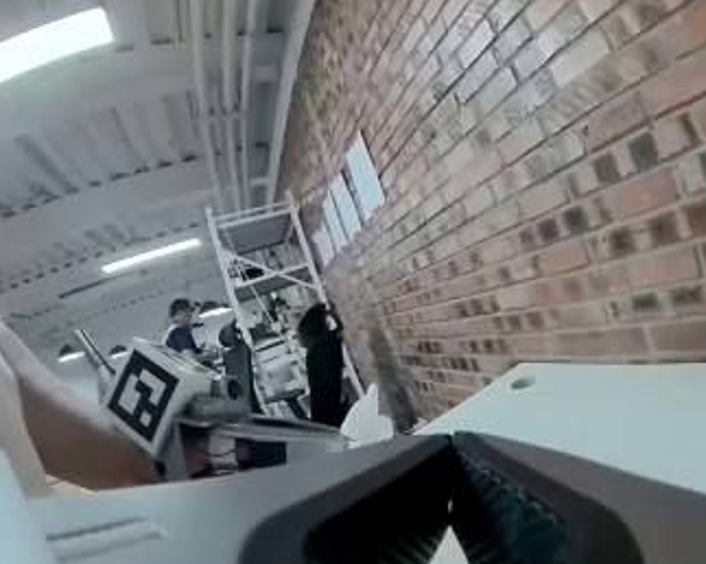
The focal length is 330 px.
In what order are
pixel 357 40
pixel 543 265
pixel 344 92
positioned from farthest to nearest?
1. pixel 344 92
2. pixel 357 40
3. pixel 543 265

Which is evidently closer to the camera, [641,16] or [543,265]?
[641,16]

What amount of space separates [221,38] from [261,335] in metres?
1.98

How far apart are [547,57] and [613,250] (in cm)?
36.0

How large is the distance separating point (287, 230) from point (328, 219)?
1190 millimetres

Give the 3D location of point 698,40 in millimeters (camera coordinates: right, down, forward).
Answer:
(406, -316, 201)

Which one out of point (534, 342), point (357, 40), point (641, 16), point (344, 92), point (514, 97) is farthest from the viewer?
point (344, 92)

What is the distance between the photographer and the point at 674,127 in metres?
0.28

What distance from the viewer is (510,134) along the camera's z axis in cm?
56.3

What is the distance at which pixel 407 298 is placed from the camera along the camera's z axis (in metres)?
1.24

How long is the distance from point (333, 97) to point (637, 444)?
1540 millimetres

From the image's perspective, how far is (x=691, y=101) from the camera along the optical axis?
24.2cm

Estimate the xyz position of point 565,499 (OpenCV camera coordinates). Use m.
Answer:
(0.044, 0.050, 0.056)

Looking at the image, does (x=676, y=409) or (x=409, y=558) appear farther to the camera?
(x=676, y=409)

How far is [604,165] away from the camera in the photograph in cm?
39.9

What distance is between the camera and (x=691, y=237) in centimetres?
29.6

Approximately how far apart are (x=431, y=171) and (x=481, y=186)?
0.667 ft

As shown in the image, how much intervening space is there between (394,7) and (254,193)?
11.419 feet

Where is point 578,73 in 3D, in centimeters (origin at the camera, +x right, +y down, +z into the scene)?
(34.0, -34.4, 38.6)

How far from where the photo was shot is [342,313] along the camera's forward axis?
229.2 centimetres

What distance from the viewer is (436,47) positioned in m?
0.68

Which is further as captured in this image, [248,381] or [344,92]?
[248,381]

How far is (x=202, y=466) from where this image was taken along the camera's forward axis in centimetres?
22.4
